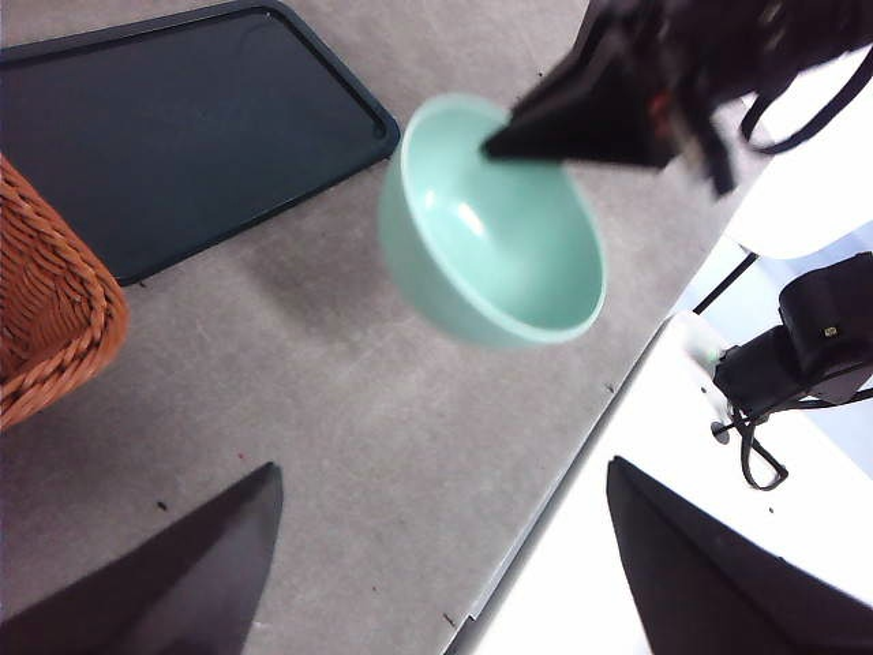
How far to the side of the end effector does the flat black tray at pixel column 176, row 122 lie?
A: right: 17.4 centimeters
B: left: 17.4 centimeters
B
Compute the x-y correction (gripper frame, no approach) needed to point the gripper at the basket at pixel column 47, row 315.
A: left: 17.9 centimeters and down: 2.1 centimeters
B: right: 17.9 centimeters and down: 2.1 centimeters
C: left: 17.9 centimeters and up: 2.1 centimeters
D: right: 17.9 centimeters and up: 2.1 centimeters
A
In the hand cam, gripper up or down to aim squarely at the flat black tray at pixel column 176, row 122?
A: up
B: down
A
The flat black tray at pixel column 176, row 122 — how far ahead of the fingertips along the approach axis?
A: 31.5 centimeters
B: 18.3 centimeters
A
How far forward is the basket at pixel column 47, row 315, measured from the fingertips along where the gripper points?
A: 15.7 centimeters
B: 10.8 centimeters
A
